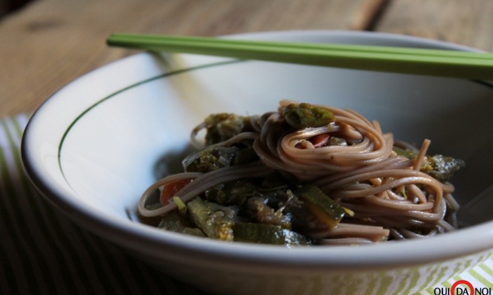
Is the chopped vegetable near x=268, y=235 out past 40 cm from the camera? No.
I need the actual distance from the chopped vegetable near x=268, y=235 to pixel x=174, y=81, not the on-screen one. Measure in centimetres. Round it. 14
I'm trying to figure out if pixel x=165, y=251 or pixel x=174, y=81 is closer to the camera. Which? pixel x=165, y=251
From the camera, how far is pixel x=418, y=191? Measure in centimetres. Round it. 34
Say the depth of pixel x=86, y=248. Measure in centimetres. Round it. 34
Estimate how far pixel x=86, y=248 lies from pixel x=418, y=191 in the physical scene. Measure in centimetres. Round it. 14
